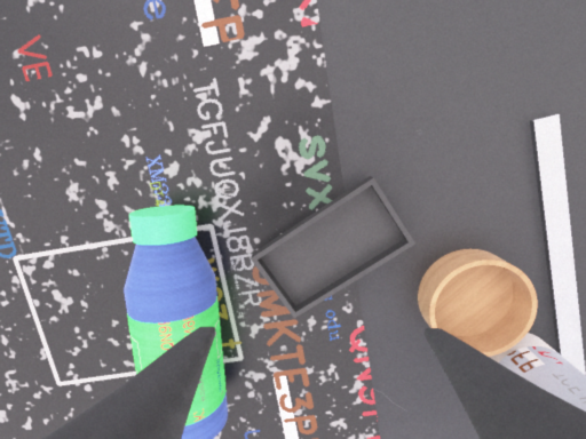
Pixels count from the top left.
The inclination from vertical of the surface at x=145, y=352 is 69°.
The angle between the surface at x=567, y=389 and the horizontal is 90°.
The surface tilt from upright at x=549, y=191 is 90°.
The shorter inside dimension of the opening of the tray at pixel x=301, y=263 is 1.4 inches.
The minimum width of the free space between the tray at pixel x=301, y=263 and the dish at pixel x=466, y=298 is 0.8 inches.
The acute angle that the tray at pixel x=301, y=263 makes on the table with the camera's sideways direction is 34°.
